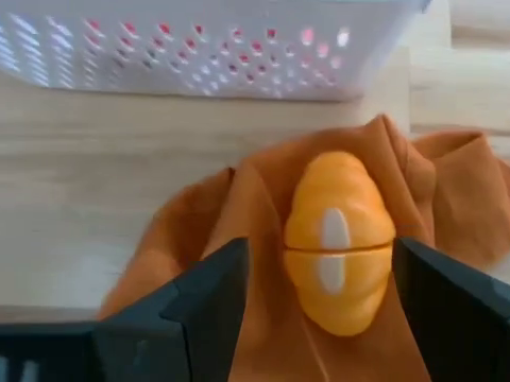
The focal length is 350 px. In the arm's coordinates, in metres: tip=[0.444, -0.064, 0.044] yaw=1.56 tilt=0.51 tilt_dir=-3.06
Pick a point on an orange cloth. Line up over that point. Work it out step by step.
Orange cloth: pixel (461, 202)
Spot straight below the gripper: (325, 248)
Gap right in the picture ≈ 0.060 m
Gap up in the picture ≈ 0.020 m
Picture right, in the arm's axes = (cos(yaw), sin(yaw)) = (cos(1.56), sin(1.56)) = (0.011, 1.000)
Picture up, in the arm's axes = (-sin(yaw), cos(yaw)) = (-1.000, 0.011)
Move = gap right × picture right + gap up × picture up = 0.060 × (0.011, 1.000) + 0.020 × (-1.000, 0.011) = (-0.019, 0.060) m
Goal = tip + move = (0.444, -0.064) + (-0.019, 0.060) = (0.425, -0.004) m
Distance to move = √((-0.019)² + 0.060²) = 0.063 m
Lined up to begin with (within 0.02 m)? 0.063 ≥ 0.02, so no
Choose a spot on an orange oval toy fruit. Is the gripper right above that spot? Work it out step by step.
Orange oval toy fruit: pixel (339, 235)
Spot straight below the gripper: (325, 248)
Gap right in the picture ≈ 0.005 m
Gap up in the picture ≈ 0.005 m
Picture right, in the arm's axes = (cos(yaw), sin(yaw)) = (cos(1.56), sin(1.56)) = (0.011, 1.000)
Picture up, in the arm's axes = (-sin(yaw), cos(yaw)) = (-1.000, 0.011)
Move = gap right × picture right + gap up × picture up = 0.005 × (0.011, 1.000) + 0.005 × (-1.000, 0.011) = (-0.005, 0.005) m
Goal = tip + move = (0.444, -0.064) + (-0.005, 0.005) = (0.439, -0.059) m
Distance to move = √((-0.005)² + 0.005²) = 0.007 m
Lined up (within 0.02 m)? 0.007 < 0.02, so yes
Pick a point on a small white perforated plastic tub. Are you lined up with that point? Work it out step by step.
Small white perforated plastic tub: pixel (291, 49)
Spot straight below the gripper: (325, 248)
Gap right in the picture ≈ -0.012 m
Gap up in the picture ≈ 0.067 m
Picture right, in the arm's axes = (cos(yaw), sin(yaw)) = (cos(1.56), sin(1.56)) = (0.011, 1.000)
Picture up, in the arm's axes = (-sin(yaw), cos(yaw)) = (-1.000, 0.011)
Move = gap right × picture right + gap up × picture up = -0.012 × (0.011, 1.000) + 0.067 × (-1.000, 0.011) = (-0.067, -0.011) m
Goal = tip + move = (0.444, -0.064) + (-0.067, -0.011) = (0.377, -0.075) m
Distance to move = √((-0.067)² + (-0.011)²) = 0.068 m
Lined up (within 0.02 m)? 0.068 ≥ 0.02, so no
